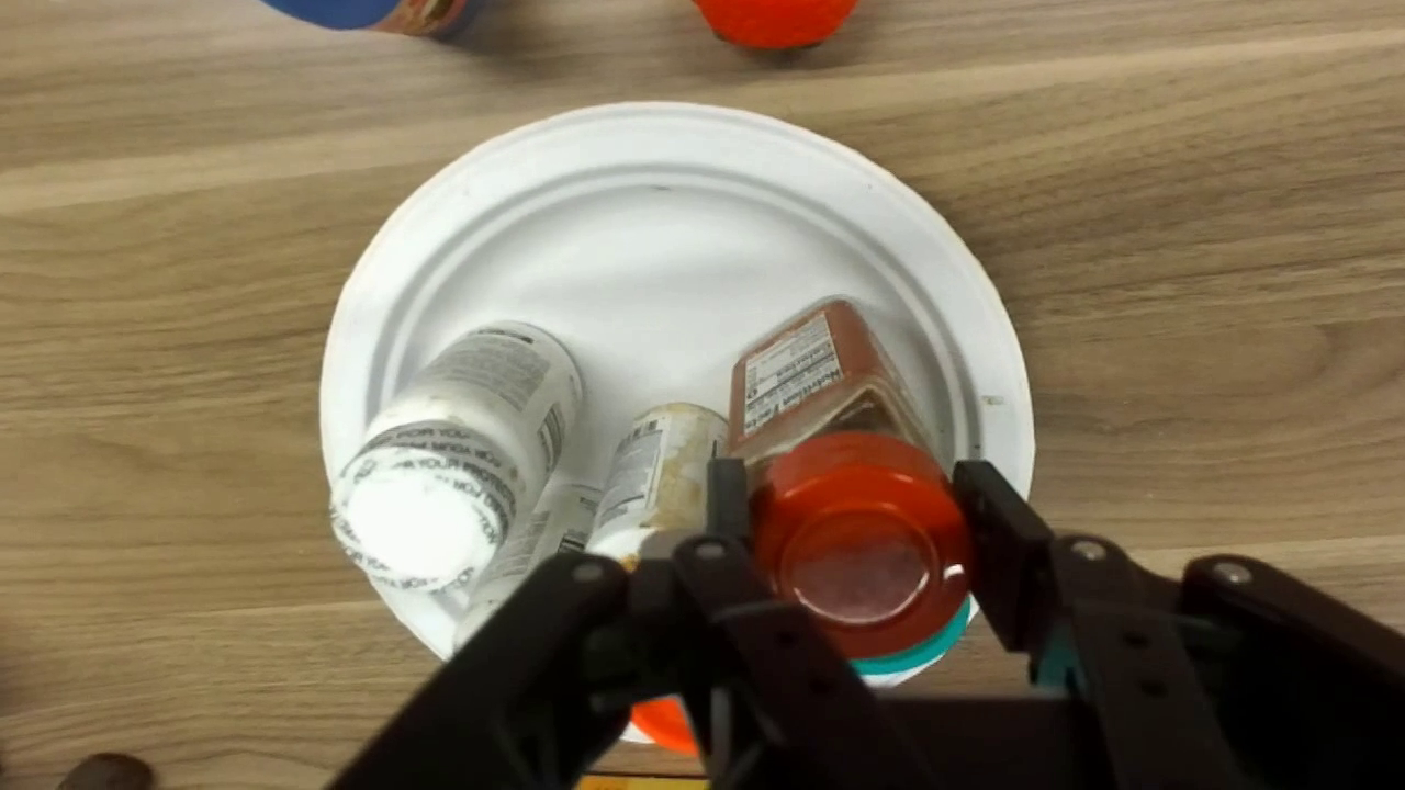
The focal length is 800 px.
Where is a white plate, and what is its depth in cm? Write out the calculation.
Position in the image: (641, 226)
Edge pixels: (343, 289), (999, 301)
Size in the image = √((999 - 343)² + (301 - 289)²) = 656 px
Real size ≈ 18.4 cm
Distance = focal length × real size / size in the image = 800 × 18.4 / 656 = 22.4 cm
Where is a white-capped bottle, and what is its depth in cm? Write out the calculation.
Position in the image: (441, 481)
Edge pixels: (392, 399), (530, 512)
Size in the image = √((530 - 392)² + (512 - 399)²) = 178 px
Real size ≈ 4.3 cm
Distance = focal length × real size / size in the image = 800 × 4.3 / 178 = 19.3 cm
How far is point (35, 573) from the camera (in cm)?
30.6
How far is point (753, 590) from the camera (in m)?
0.113
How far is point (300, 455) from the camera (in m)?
0.278
